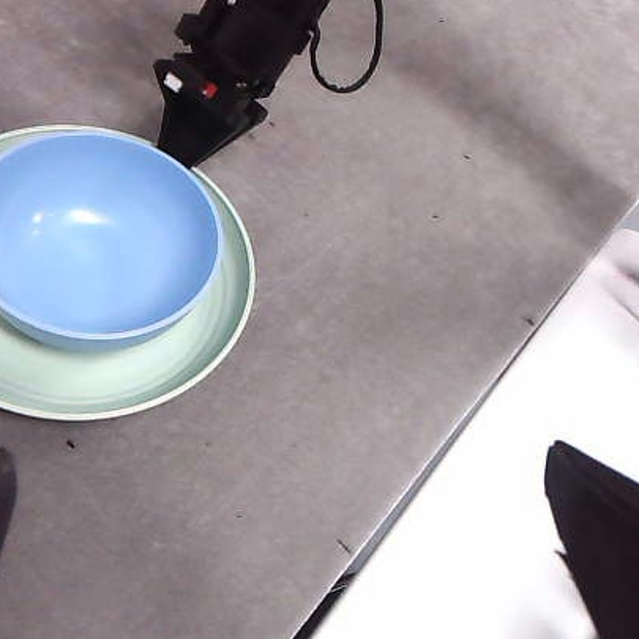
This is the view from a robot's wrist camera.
In a selfie-style mirrored version of this photo, is the green plate @ (7,369) on the right side?

yes

If the photo were rotated 360 degrees, which side would the blue bowl @ (90,235) end up on, left or right?

left

If I push the green plate @ (7,369) from its left side, will it move away from the centre or toward the centre of the photo?

toward the centre

